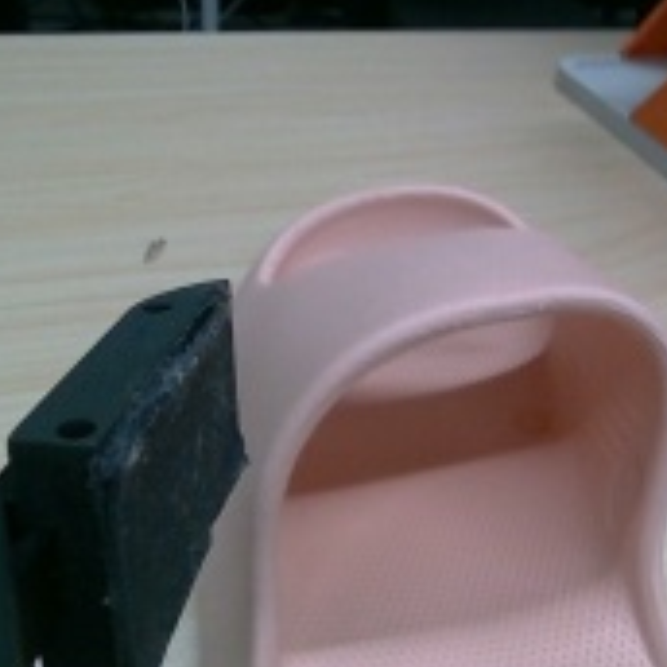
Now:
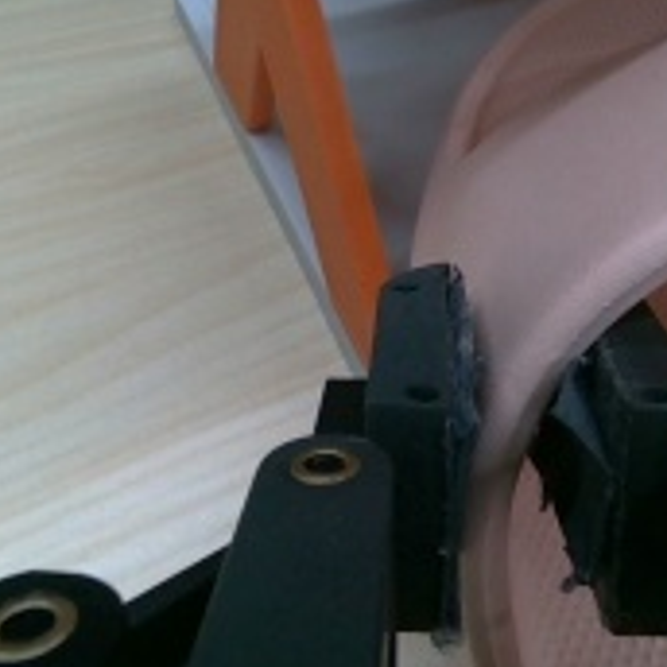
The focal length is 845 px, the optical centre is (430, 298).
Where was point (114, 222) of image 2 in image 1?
[592, 187]
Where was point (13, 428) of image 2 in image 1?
[599, 269]
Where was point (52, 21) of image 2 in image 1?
[476, 81]
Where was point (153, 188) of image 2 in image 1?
[604, 174]
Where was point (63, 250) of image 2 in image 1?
[570, 196]
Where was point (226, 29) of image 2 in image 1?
out of view
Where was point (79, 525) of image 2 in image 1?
[666, 313]
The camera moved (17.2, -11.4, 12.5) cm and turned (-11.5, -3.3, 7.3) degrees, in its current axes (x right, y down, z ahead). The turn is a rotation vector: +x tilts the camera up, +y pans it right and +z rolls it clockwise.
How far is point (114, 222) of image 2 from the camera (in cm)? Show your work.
Match in image 1: (592, 187)
Lens distortion: small
With the camera's turn undone = (592, 187) rotated by (11.5, 3.3, -7.3) degrees = (625, -20)
Parallax in x = 625 - 114 = 511 px
Pixels from centre = 625 - 430 = 195 px
Depth = (focal length * move right - pixels from centre * move ahead) / parallax = (845 * 17.2 - 195 * 12.5) / 511 = (14534 - 2437.5) / 511 = 12096.5 / 511 = 23.7 cm
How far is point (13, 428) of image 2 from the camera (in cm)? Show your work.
Match in image 1: (599, 269)
Lens distortion: small
With the camera's turn undone = (599, 269) rotated by (11.5, 3.3, -7.3) degrees = (640, 69)
Parallax in x = 640 - 13 = 627 px
Pixels from centre = 640 - 430 = 210 px
Depth = (focal length * move right - pixels from centre * move ahead) / parallax = (845 * 17.2 - 210 * 12.5) / 627 = (14534 - 2625) / 627 = 11909 / 627 = 19.0 cm
